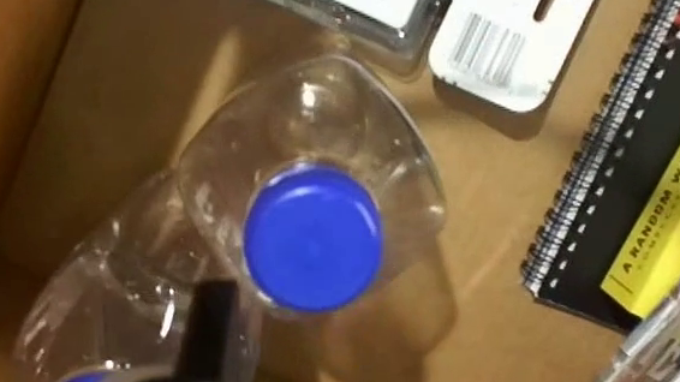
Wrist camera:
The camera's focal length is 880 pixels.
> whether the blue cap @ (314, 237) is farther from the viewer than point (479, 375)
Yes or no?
No
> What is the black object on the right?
It is a spiral-bound notebook.
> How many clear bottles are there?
There are two clear bottles.
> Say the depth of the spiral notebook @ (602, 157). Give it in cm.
35.9
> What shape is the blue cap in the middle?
round, like a disc
